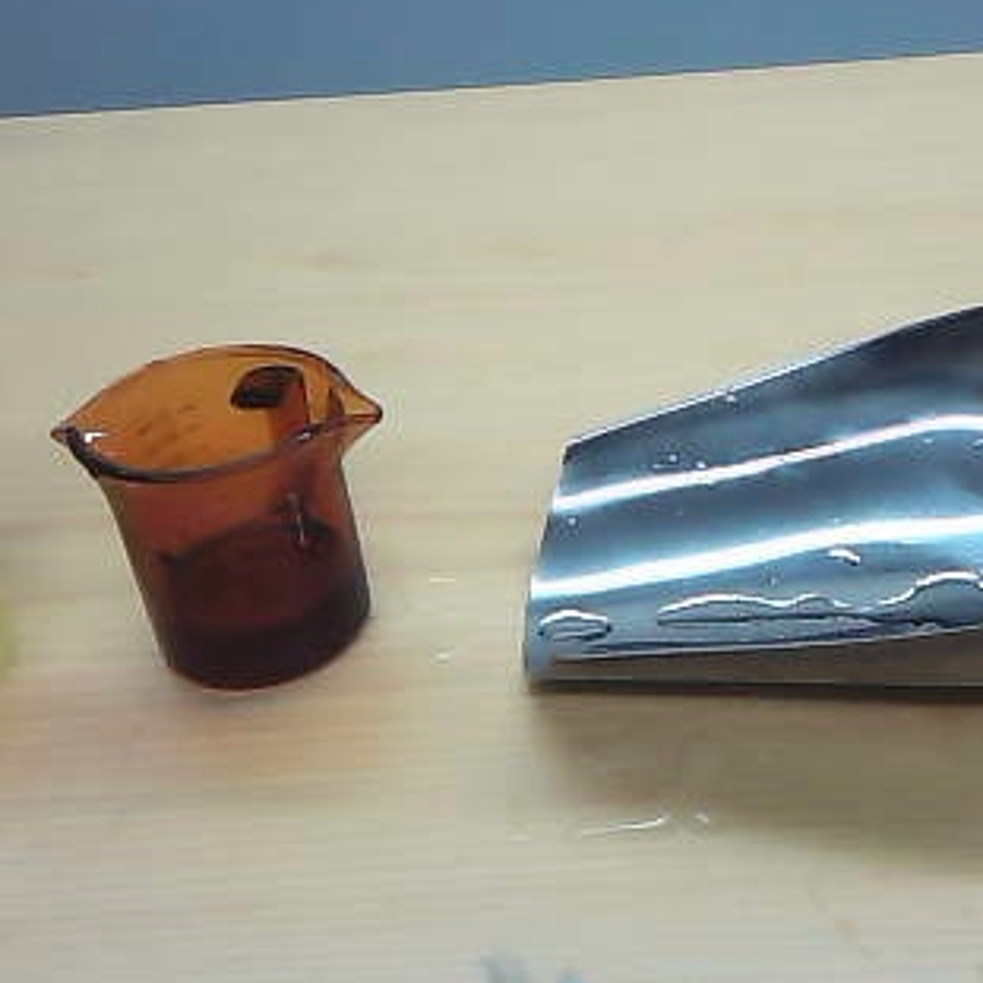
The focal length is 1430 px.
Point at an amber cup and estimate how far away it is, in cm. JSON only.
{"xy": [232, 519], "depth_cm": 30.8}
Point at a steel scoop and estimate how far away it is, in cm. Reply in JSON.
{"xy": [915, 500], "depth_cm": 34.3}
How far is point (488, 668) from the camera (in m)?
0.330
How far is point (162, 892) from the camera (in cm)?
28.1
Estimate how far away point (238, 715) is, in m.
0.323
